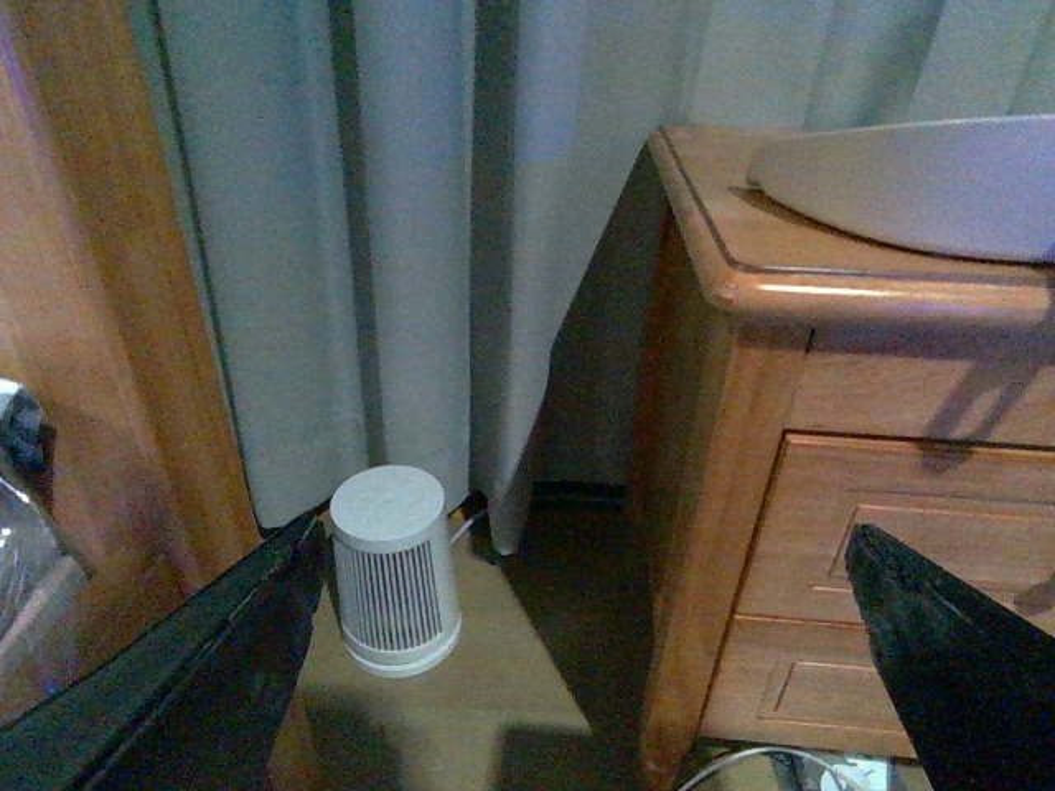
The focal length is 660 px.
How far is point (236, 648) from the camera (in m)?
0.074
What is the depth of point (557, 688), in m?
0.712
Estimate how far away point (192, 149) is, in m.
0.580
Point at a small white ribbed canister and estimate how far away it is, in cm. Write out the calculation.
Location: (401, 617)
Edges: (379, 467), (408, 674)
Span in pixels = √((408 - 379)² + (674 - 467)²) = 209 px
Physical span ≈ 23.1 cm
Distance = focal length × physical span / span in pixels = 660 × 23.1 / 209 = 72.9 cm
